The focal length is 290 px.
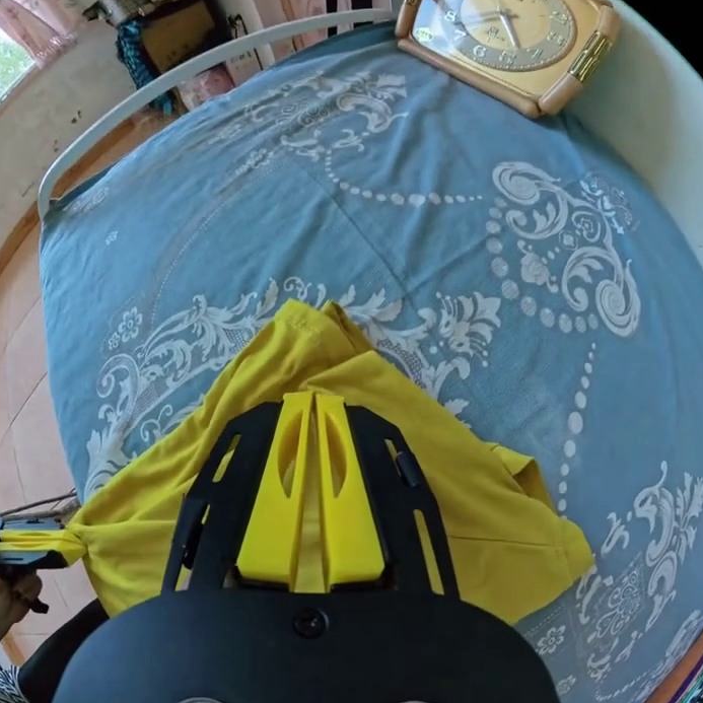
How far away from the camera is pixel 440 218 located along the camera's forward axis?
415 millimetres

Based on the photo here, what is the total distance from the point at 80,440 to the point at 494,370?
0.663 meters

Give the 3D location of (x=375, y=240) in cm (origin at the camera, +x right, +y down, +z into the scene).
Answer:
(3.7, -16.1, 40.9)

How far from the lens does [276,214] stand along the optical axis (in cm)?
43.8

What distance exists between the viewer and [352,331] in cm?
36.0

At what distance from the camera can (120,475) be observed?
0.291 meters

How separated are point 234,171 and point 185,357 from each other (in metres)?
0.381

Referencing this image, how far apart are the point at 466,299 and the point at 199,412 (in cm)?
37.8

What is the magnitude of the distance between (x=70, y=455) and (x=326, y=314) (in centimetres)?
51.8

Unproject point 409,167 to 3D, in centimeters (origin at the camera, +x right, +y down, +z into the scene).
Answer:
(10.6, -32.0, 45.1)

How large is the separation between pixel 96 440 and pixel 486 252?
0.681m

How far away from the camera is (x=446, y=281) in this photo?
15.10 inches

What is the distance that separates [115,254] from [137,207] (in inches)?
4.93

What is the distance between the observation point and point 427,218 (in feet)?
1.365

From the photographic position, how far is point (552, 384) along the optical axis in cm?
33.6

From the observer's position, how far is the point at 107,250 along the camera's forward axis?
18.12 inches

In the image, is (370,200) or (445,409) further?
(370,200)

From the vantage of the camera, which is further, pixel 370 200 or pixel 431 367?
pixel 370 200

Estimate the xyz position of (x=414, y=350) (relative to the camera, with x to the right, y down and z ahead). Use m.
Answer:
(0.078, -0.003, 0.358)

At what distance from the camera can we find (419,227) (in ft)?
1.351
